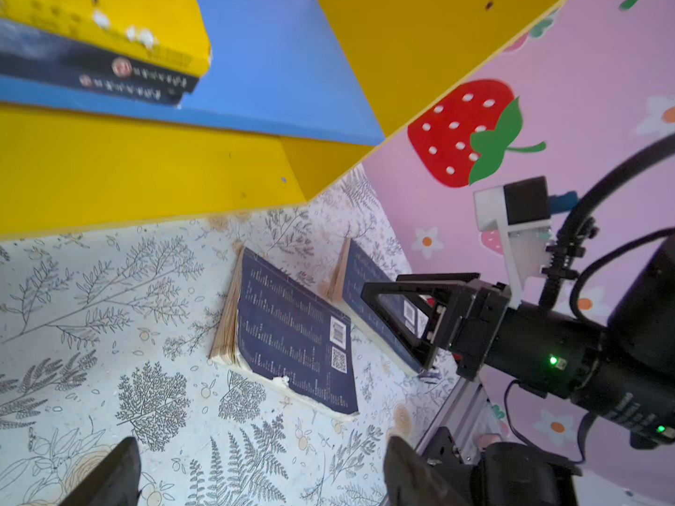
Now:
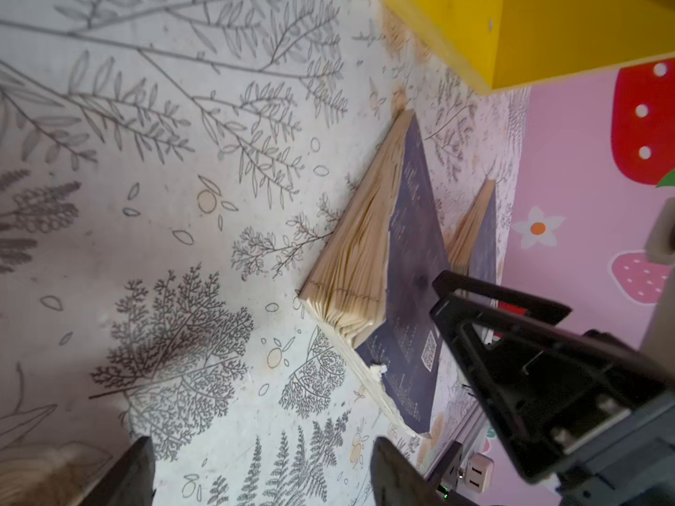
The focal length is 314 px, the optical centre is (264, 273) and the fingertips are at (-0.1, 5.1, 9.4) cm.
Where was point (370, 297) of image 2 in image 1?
[234, 343]
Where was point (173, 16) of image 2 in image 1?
[112, 283]
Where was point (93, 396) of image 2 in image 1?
[118, 424]
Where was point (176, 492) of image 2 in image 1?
[169, 468]
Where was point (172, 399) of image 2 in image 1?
[153, 421]
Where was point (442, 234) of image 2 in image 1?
[310, 289]
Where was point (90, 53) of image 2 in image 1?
[89, 310]
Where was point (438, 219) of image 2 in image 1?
[301, 283]
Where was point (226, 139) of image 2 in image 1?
[145, 310]
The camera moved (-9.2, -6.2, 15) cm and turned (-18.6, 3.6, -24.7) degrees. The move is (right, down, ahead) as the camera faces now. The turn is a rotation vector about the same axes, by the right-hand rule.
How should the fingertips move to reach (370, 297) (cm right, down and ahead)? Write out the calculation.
Same point in image 1: (234, 343)
Lens distortion: small
Corrected for the turn = (234, 343) rotated by (18.6, -3.6, 24.7) degrees = (210, 220)
Disparity in x = 210 − 370 = -160 px
Pixels from centre = 210 − 264 = -54 px
Depth = (focal length × move right − pixels from centre × move ahead) / disparity = (314 × (-9.2) − (-54) × 15) / (-160) = (-2888.8 − (-810)) / (-160) = -2078.8 / (-160) = 13.0 cm
Right of the camera = (x − centre x) × depth / focal length = (370 − 264) × 13.0 / 314 = 4.4 cm
Down from the camera = (y − centre y) × depth / focal length = (297 − 273) × 13.0 / 314 = 1.0 cm
Offset = (right, down, depth) − fingertips = (4.4, 1.0, 13.0) − (-0.1, 5.1, 9.4) = (4.5, -4.1, 3.6) cm
Between the fingers? no
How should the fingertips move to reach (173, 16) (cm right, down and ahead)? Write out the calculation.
Same point in image 1: (112, 283)
Lens distortion: small, but non-square pixels can throw off triangulation
Depth by eye ≈ 9.0 cm
Right of the camera ≈ -2.6 cm
Down from the camera ≈ -6.9 cm
Offset = (right, down, depth) − fingertips = (-2.6, -6.9, 9.0) − (-0.1, 5.1, 9.4) = (-2.5, -12.0, -0.4) cm
Between the fingers? no
